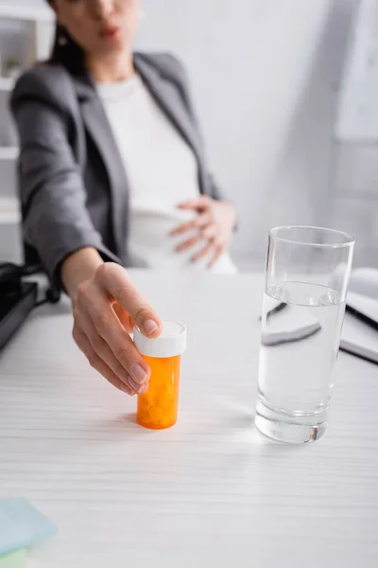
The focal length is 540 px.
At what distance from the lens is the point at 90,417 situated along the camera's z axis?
0.52 metres

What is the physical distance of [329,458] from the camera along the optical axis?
18.7 inches

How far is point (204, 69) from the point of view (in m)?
2.79

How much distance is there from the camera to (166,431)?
51 cm

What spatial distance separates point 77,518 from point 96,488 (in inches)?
1.3

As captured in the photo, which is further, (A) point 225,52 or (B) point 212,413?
(A) point 225,52

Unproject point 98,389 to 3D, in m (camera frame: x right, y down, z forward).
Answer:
(-0.10, 0.11, 0.58)

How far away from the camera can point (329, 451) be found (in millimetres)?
485

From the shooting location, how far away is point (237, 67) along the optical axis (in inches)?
111

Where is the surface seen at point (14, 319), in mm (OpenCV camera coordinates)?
(-222, 45, 688)

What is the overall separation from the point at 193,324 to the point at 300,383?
286 millimetres

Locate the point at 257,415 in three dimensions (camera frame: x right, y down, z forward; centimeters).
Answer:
(7, 13, 52)

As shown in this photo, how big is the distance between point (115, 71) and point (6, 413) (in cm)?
101

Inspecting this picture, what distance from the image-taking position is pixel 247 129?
9.59 feet

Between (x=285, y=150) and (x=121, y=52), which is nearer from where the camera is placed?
(x=121, y=52)

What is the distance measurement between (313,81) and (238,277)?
2.24 m

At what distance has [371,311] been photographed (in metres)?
0.79

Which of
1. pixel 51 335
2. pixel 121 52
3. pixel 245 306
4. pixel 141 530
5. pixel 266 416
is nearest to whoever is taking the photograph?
pixel 141 530

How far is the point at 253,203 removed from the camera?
9.96ft

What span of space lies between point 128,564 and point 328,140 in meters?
2.87

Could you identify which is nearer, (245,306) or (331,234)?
(331,234)

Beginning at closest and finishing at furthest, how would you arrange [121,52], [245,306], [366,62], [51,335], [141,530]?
1. [141,530]
2. [51,335]
3. [245,306]
4. [121,52]
5. [366,62]

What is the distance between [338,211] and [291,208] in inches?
10.2
